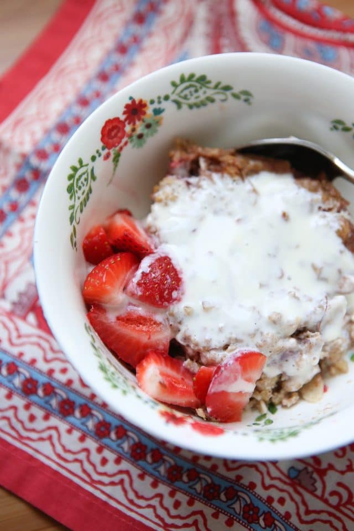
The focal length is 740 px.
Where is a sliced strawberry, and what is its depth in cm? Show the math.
Location: (130, 333)
Endpoints: (88, 319), (168, 345)
Apparent size = √((168 − 88)² + (345 − 319)²) = 84 px
Physical size ≈ 3.0 cm
Depth = focal length × physical size ÷ apparent size = 740 × 3.0 ÷ 84 = 26.4 cm
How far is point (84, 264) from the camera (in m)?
0.277
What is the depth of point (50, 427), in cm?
30.2
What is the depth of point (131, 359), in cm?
26.8
